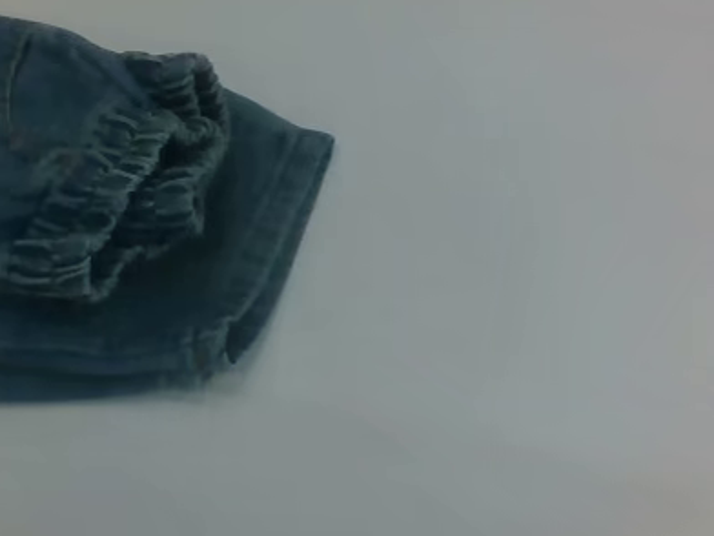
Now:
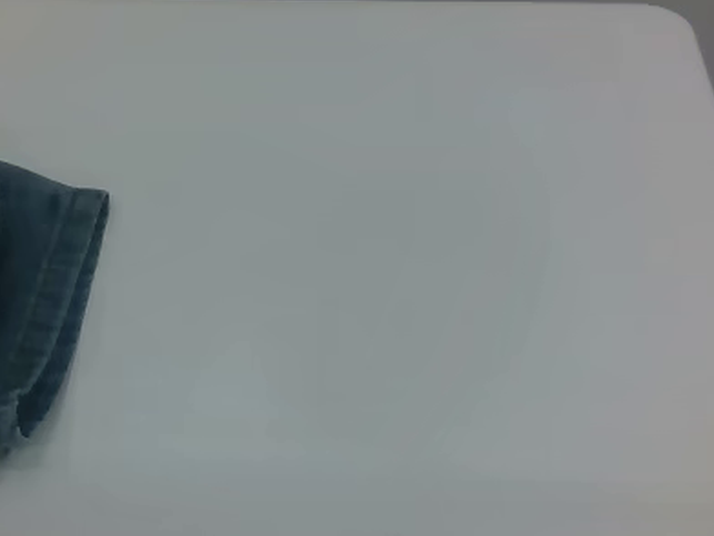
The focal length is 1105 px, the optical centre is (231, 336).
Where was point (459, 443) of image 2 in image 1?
[666, 439]
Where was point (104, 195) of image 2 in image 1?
[330, 140]
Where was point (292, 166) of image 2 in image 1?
[523, 134]
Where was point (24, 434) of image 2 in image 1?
[231, 360]
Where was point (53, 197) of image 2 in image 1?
[281, 135]
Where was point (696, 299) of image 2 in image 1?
out of view
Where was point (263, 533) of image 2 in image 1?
[451, 494]
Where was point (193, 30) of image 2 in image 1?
out of view
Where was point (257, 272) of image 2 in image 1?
[475, 236]
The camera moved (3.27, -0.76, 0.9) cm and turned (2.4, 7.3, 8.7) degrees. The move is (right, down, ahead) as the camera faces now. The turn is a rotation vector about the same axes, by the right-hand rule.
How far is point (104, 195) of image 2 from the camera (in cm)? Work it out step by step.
In image 1: (330, 140)
Lens distortion: small
Corrected for the turn = (330, 140) rotated by (-2.4, -7.3, -8.7) degrees = (162, 186)
Parallax in x = 162 - 104 = 58 px
Pixels from centre = 162 - 231 = -69 px
Depth = (focal length * move right - pixels from centre * move ahead) / parallax = (1105 * 3.27 - (-69) * 0.9) / 58 = (3613.35 - (-62.1)) / 58 = 3675.45 / 58 = 63.4 cm
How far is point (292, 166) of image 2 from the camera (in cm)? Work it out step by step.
In image 1: (523, 134)
Lens distortion: small
Corrected for the turn = (523, 134) rotated by (-2.4, -7.3, -8.7) degrees = (346, 155)
Parallax in x = 346 - 292 = 54 px
Pixels from centre = 346 - 231 = 115 px
Depth = (focal length * move right - pixels from centre * move ahead) / parallax = (1105 * 3.27 - 115 * 0.9) / 54 = (3613.35 - 103.5) / 54 = 3509.85 / 54 = 65.0 cm
